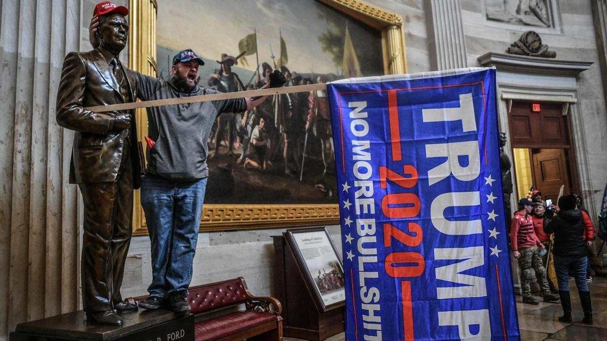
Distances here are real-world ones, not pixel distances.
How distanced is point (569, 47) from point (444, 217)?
937cm

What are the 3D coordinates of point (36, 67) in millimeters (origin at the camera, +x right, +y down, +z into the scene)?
(-2402, -922, 3898)

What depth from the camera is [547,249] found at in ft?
24.6

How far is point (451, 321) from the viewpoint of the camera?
8.09 ft

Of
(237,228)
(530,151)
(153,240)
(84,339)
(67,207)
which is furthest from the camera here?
(530,151)

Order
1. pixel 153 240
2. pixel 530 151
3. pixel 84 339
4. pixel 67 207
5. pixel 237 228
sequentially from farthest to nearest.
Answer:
pixel 530 151, pixel 237 228, pixel 67 207, pixel 153 240, pixel 84 339

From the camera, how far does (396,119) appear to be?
104 inches

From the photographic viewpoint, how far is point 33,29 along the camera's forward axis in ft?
13.0

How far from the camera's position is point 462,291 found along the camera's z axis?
249cm

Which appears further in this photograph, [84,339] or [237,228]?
[237,228]

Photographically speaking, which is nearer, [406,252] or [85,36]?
[406,252]

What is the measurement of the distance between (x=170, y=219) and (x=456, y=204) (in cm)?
176

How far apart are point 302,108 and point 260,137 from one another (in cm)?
92

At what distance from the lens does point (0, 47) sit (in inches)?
148

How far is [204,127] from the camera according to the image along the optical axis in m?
2.86

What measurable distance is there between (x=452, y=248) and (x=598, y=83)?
956 cm

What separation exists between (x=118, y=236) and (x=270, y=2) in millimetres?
4549

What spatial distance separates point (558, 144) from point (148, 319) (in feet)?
31.9

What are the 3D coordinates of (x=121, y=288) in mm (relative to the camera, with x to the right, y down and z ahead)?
(-1756, 1143, 4191)

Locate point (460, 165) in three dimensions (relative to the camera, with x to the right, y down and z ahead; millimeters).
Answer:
(934, -27, 2580)

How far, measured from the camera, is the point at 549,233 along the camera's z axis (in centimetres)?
567

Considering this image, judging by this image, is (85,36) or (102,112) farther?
(85,36)

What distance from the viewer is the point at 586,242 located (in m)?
5.78
